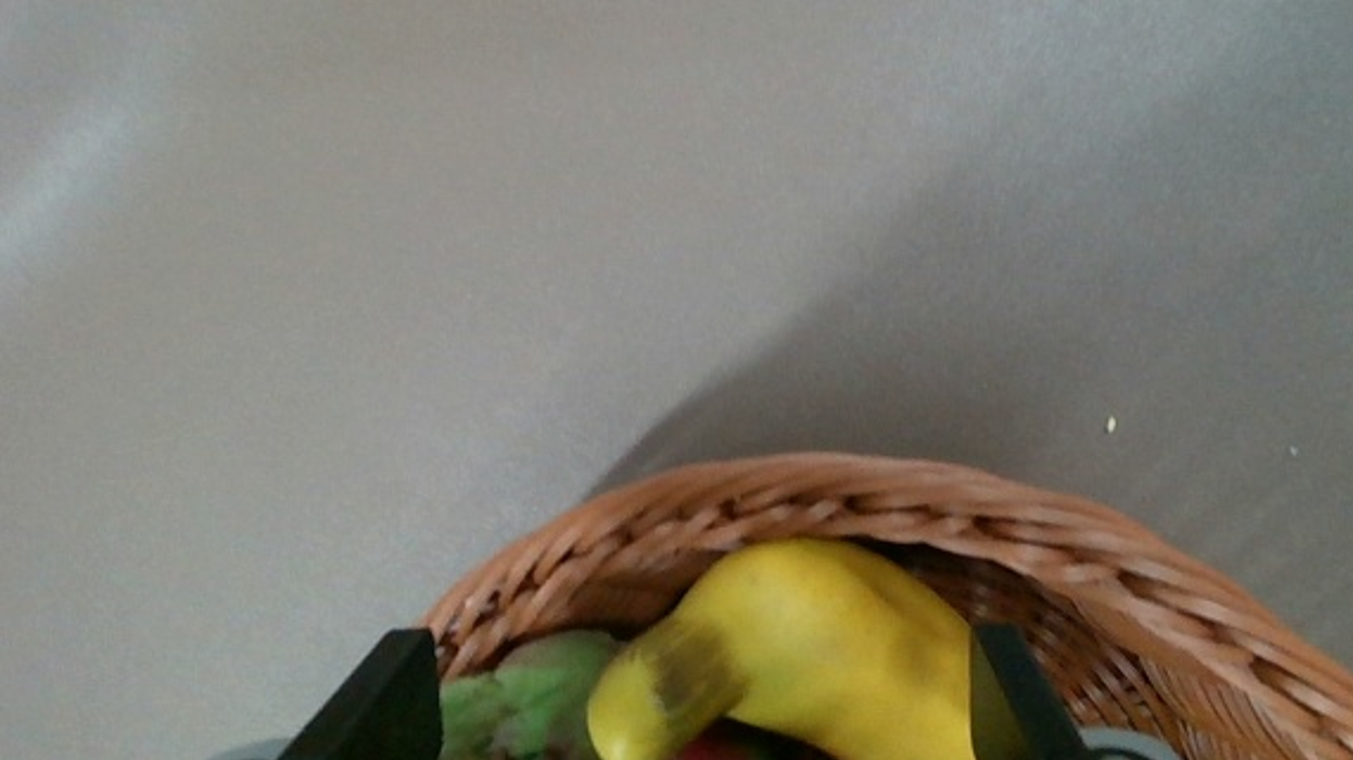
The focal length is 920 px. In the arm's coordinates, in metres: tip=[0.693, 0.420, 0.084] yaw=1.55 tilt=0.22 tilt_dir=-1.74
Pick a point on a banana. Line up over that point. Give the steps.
Banana: at (803, 637)
Where the gripper would land: (704, 642)
Error right in the image ≈ 0.017 m
Error up in the image ≈ -0.001 m
Image right, in the arm's axes = (cos(yaw), sin(yaw)) = (cos(1.55), sin(1.55)) = (0.021, 1.000)
Image up, in the arm's axes = (-sin(yaw), cos(yaw)) = (-1.000, 0.021)
Move = error right × image right + error up × image up = 0.017 × (0.021, 1.000) + (-0.001) × (-1.000, 0.021) = (0.001, 0.017) m
Target = tip + move = (0.693, 0.420) + (0.001, 0.017) = (0.694, 0.437) m
Distance to move = √(0.001² + 0.017²) = 0.017 m
Already lined up (within 0.02 m)? 0.017 < 0.02, so yes
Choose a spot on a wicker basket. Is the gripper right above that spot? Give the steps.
Wicker basket: at (1152, 642)
Where the gripper would land: (704, 642)
Error right in the image ≈ 0.080 m
Error up in the image ≈ -0.004 m
Image right, in the arm's axes = (cos(yaw), sin(yaw)) = (cos(1.55), sin(1.55)) = (0.021, 1.000)
Image up, in the arm's axes = (-sin(yaw), cos(yaw)) = (-1.000, 0.021)
Move = error right × image right + error up × image up = 0.080 × (0.021, 1.000) + (-0.004) × (-1.000, 0.021) = (0.006, 0.080) m
Target = tip + move = (0.693, 0.420) + (0.006, 0.080) = (0.699, 0.500) m
Distance to move = √(0.006² + 0.080²) = 0.080 m
Lined up (within 0.02 m)? 0.080 ≥ 0.02, so no
